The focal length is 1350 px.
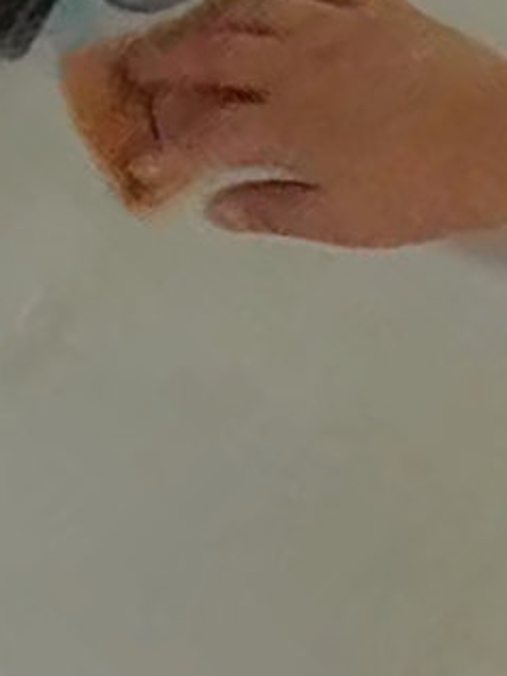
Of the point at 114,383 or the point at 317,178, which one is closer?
the point at 317,178

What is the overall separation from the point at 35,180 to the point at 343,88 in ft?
0.50

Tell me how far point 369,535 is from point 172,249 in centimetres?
13.8

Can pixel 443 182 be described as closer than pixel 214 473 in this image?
Yes

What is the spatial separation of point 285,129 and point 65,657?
0.829ft

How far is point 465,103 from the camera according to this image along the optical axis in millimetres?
430

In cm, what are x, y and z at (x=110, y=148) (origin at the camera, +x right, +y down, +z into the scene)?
(-5.3, -7.1, 50.6)

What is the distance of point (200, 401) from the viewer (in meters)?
0.56

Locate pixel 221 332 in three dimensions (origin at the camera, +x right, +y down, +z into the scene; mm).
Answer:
(-13, -3, 550)

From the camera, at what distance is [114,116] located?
50.4 centimetres

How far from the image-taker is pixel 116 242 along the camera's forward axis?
54.8cm

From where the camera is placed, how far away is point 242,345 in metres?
0.55

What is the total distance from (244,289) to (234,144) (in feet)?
0.29

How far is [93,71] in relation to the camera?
0.50 meters

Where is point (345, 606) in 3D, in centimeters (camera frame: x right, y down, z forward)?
(3.6, 10.4, 53.8)

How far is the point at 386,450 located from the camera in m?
0.53

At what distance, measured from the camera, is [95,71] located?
503 millimetres

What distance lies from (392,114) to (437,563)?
181mm

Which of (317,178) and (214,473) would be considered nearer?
(317,178)

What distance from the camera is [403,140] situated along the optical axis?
442mm

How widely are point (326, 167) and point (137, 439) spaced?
0.16 metres
